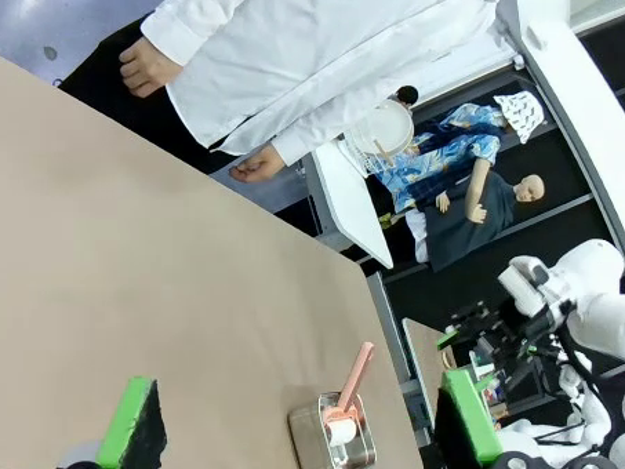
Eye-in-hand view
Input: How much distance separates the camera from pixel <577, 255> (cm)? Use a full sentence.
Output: The distance between the lens and pixel <577, 255> is 73.4 centimeters.
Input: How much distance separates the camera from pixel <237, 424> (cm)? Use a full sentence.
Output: The distance between the lens and pixel <237, 424> is 55.6 centimeters.
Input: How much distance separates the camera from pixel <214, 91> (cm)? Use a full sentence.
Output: The distance between the lens and pixel <214, 91> is 77.1 centimeters.
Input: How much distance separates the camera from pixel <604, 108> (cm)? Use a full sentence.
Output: The distance between the lens and pixel <604, 108> is 290.7 centimeters.
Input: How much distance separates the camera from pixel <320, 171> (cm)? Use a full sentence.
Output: The distance between the lens and pixel <320, 171> is 145.3 centimeters.
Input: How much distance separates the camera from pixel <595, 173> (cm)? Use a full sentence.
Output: The distance between the lens and pixel <595, 173> is 288.8 centimeters.
